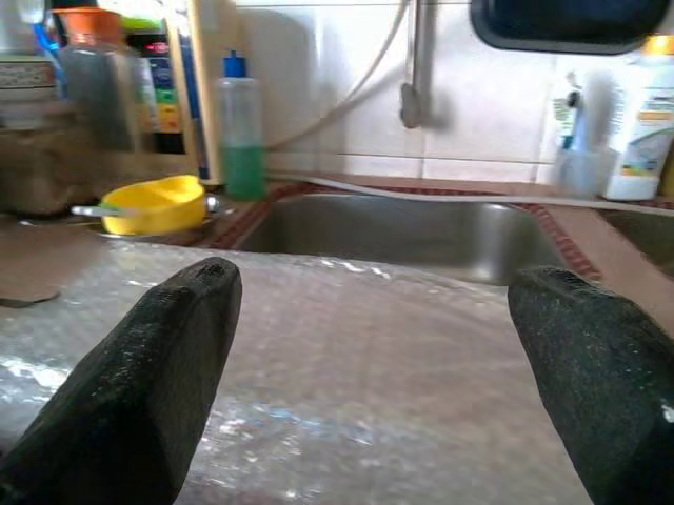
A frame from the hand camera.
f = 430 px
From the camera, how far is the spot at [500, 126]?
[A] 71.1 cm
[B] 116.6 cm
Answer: [A] 71.1 cm
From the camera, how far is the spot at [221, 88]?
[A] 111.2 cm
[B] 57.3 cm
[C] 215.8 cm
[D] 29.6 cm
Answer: [B] 57.3 cm
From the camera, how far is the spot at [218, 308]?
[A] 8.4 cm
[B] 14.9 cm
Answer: [A] 8.4 cm
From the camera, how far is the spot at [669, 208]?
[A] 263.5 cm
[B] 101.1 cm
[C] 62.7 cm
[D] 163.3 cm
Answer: [C] 62.7 cm
